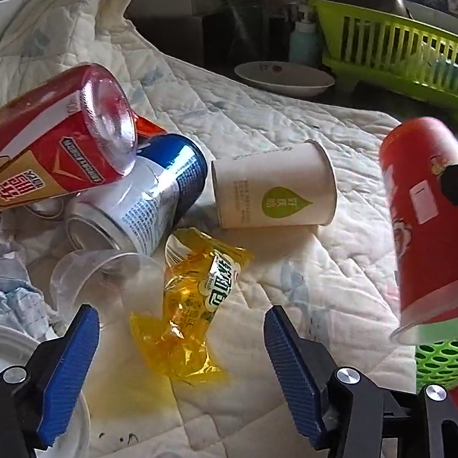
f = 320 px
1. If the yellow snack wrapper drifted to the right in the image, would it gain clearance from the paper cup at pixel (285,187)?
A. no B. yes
A
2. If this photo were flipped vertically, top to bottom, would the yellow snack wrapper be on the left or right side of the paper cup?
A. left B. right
A
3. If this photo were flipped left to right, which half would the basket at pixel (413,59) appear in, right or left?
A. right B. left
B
